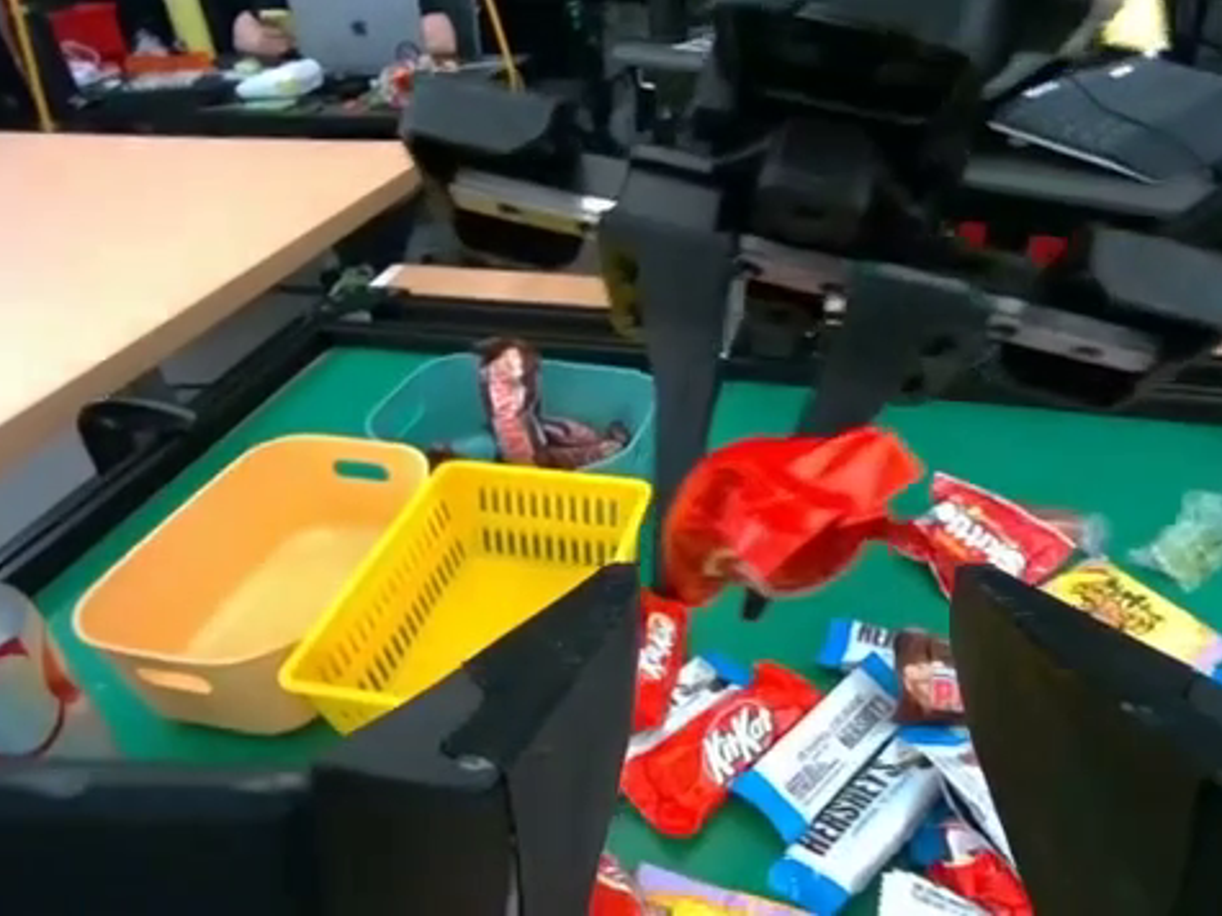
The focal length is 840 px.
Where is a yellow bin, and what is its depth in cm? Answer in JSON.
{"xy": [508, 531], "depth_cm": 43.9}
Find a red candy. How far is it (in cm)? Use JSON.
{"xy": [677, 775], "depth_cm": 32.7}
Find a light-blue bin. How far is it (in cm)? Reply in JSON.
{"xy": [428, 415], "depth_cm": 51.7}
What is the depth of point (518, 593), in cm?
42.9
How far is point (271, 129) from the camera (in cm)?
172.1
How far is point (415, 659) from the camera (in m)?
0.391
